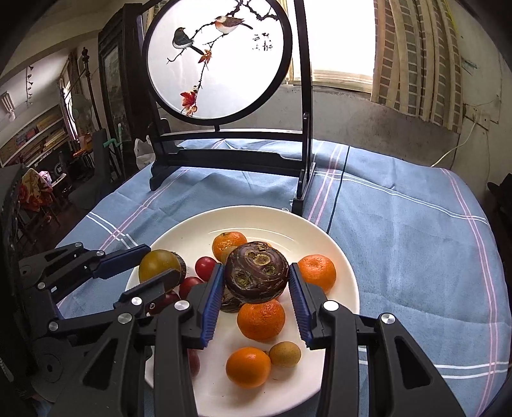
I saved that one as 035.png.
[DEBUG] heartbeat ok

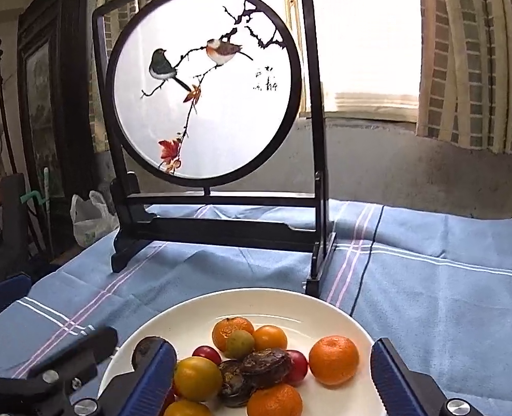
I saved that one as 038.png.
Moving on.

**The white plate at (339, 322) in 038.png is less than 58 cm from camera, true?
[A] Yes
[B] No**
A

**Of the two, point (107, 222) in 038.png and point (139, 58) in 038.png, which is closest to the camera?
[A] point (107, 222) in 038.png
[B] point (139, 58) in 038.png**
B

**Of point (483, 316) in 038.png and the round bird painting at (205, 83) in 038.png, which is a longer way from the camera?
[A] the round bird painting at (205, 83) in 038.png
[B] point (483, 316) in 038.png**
A

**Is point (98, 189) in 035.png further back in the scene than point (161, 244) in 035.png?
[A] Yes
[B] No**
A

